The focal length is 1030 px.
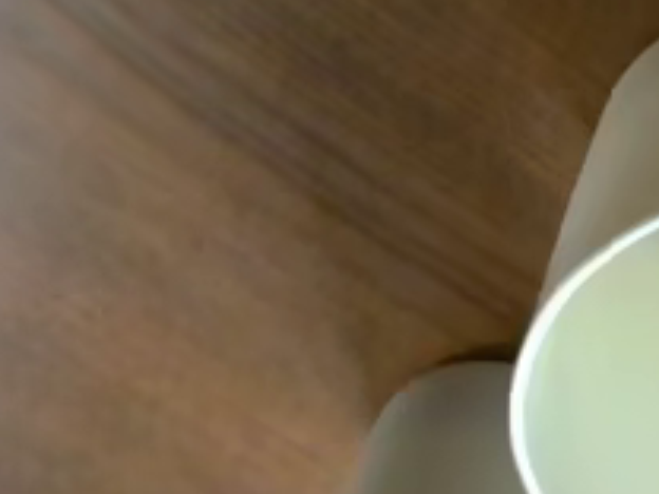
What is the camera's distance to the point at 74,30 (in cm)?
21.6

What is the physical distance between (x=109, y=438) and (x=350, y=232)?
9.8cm

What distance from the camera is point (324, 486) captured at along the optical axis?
270 mm

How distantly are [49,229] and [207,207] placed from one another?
0.136 feet

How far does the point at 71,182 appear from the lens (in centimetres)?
23.8

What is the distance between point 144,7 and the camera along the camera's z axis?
0.209m

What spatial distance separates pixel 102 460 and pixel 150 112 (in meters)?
0.109

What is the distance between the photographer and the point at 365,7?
0.196 meters

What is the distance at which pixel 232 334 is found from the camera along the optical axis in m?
0.250

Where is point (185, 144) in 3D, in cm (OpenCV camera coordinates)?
(-3.1, -2.3, 22.4)

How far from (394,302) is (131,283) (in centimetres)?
6.4

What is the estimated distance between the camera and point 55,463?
29.2cm

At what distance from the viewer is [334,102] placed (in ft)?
0.686

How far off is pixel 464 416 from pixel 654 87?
0.283ft

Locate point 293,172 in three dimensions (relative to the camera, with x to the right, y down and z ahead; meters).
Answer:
(-0.007, -0.016, 0.221)

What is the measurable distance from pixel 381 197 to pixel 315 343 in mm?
45

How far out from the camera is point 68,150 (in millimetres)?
233

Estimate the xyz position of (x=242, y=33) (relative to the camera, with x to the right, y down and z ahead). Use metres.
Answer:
(-0.017, -0.043, 0.206)
